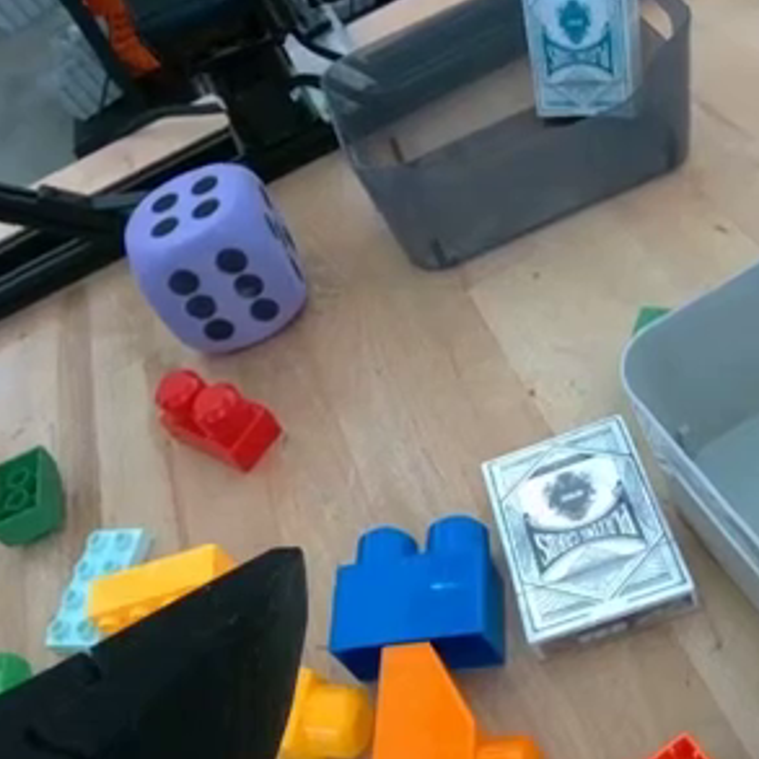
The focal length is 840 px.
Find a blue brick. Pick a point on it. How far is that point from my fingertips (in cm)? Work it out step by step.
Where the fingertips would meet: at (556, 577), depth ≈ 10.9 cm
Blue brick: at (415, 597), depth ≈ 32.7 cm
Ahead = object depth − fingertip depth = 32.7 − 10.9 = 21.8 cm
Right of the fingertips ≈ -3.4 cm
Down from the fingertips ≈ 4.5 cm
Distance = √(ahead² + right² + down²) = √(21.8² + (-3.4)² + 4.5²) = 22.5 cm
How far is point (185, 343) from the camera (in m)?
0.49
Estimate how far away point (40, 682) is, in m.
0.07
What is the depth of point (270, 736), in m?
0.09
